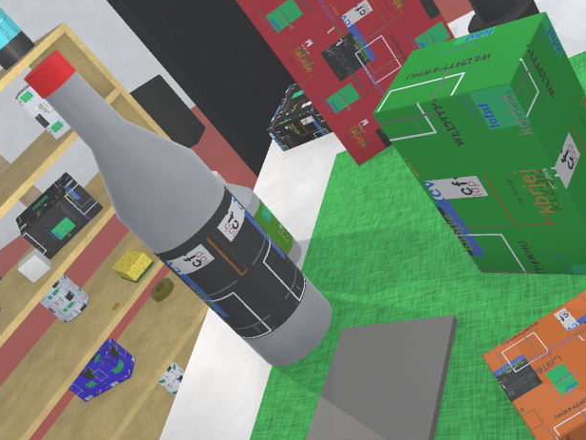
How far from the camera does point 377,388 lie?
0.455 m

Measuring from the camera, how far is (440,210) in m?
0.448

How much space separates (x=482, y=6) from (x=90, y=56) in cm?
99.4

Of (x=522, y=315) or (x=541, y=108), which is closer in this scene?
(x=541, y=108)

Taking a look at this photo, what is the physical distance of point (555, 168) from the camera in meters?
0.365

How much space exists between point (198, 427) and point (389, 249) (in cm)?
22.8

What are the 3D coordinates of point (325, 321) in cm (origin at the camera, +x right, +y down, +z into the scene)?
(2.7, 8.6, 54.1)

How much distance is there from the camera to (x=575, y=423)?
0.330 meters

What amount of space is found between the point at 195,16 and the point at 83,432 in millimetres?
1238

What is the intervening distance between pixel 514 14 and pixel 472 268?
316mm

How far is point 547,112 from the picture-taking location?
0.362 m

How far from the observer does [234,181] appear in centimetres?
254.1

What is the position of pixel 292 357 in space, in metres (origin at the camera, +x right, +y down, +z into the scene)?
(-0.001, 0.115, 0.534)

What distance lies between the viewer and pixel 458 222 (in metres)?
0.449

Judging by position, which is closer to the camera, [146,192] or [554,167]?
[554,167]

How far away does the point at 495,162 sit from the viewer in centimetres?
38.5

